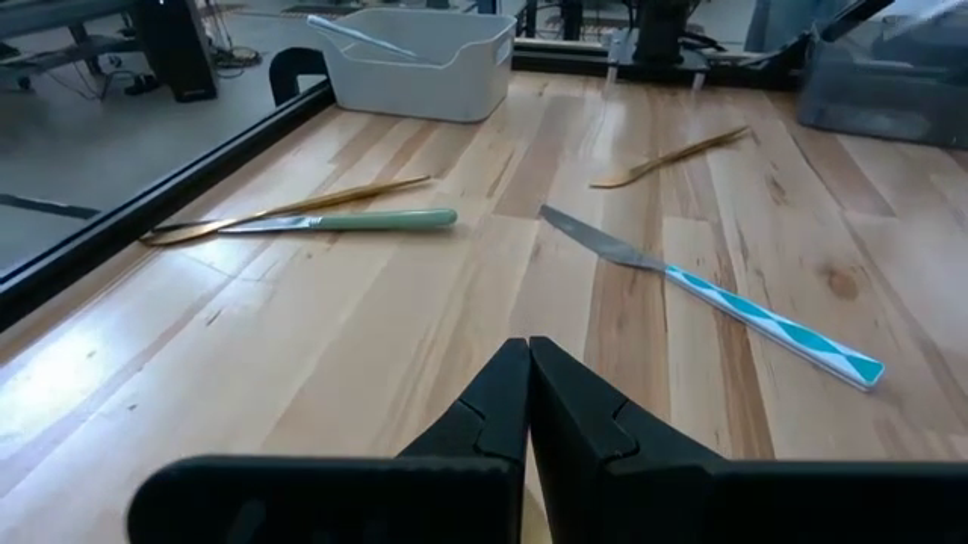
Question: The blue-handled knife at <711, 295> left of the gripper? Reply YES or NO.
Answer: NO

Question: The gripper must shift which way to line up with the green-handled knife at <327, 222>, left or right?
Answer: Left

Question: Teleop check — nudging the hand 150 mm forward, would it still be short of the green-handled knife at <327, 222>? Reply YES or NO.
Answer: YES

Question: Give the along-axis distance from the fingertip plane to the blue-handled knife at <711, 295>. Report lengths in millimetres.
Answer: 175 mm

